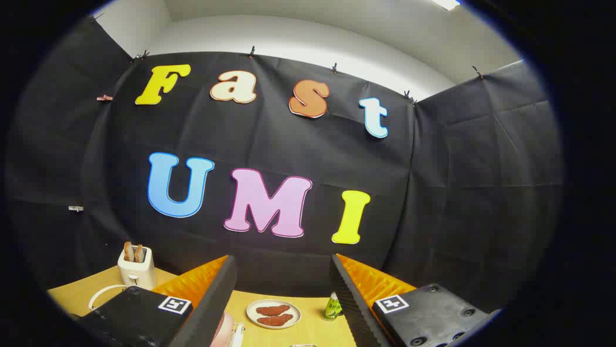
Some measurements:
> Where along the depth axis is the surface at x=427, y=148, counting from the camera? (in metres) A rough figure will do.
Somewhere near 0.99 metres.
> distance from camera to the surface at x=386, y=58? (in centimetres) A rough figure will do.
It's 130 centimetres away.
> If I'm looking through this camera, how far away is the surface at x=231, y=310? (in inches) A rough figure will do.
The surface at x=231, y=310 sits about 18 inches away.
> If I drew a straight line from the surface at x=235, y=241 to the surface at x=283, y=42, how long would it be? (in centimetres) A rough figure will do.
Just about 144 centimetres.
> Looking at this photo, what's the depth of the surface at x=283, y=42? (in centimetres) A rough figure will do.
Maybe 105 centimetres.
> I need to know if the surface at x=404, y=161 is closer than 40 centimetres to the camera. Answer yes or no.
No
